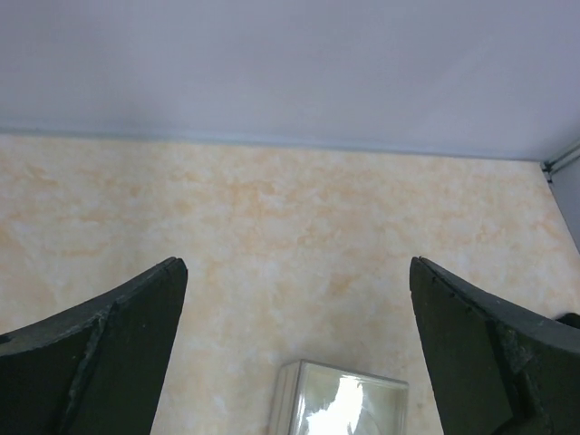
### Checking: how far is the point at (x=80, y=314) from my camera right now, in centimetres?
About 9.2cm.

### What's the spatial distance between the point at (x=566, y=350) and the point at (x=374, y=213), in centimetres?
About 62.7cm.

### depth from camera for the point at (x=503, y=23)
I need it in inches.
About 20.2in.

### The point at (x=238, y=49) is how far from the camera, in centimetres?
About 50.4cm.

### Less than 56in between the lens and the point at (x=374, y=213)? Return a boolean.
True

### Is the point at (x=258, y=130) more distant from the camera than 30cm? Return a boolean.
True

